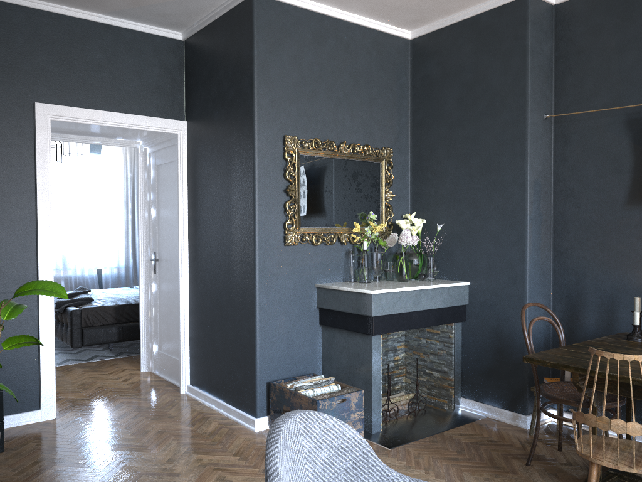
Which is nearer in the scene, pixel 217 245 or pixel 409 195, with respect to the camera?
pixel 217 245

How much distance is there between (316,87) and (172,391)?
9.12 feet

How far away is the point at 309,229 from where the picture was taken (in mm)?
4004

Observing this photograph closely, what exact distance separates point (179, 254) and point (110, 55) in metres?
1.63

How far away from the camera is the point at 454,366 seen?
4213 mm

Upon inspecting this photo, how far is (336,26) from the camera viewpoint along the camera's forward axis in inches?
164

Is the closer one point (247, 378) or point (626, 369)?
point (626, 369)

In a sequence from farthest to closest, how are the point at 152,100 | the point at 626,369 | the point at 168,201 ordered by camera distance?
the point at 168,201 > the point at 152,100 > the point at 626,369

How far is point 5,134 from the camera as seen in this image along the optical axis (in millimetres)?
3851

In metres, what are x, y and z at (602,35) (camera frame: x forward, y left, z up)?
(3.67, -1.86, 1.41)

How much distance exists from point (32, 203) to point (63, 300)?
2.38 m

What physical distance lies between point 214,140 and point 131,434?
7.13 feet

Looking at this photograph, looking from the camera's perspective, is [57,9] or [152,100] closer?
[57,9]

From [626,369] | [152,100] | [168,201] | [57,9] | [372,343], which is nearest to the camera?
[626,369]

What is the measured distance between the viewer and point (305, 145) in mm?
3981

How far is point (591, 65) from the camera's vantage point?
3.73 metres

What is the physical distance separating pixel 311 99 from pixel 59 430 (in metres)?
2.90

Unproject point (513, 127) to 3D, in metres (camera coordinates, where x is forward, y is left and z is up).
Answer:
(3.87, -1.34, 0.85)

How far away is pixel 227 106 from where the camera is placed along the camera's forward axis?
405 centimetres

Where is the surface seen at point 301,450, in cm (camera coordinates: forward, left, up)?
(161, 6, -58)

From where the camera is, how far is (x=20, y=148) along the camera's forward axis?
12.8ft

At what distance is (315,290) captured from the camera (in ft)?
13.4

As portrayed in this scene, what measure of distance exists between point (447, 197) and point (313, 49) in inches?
59.4
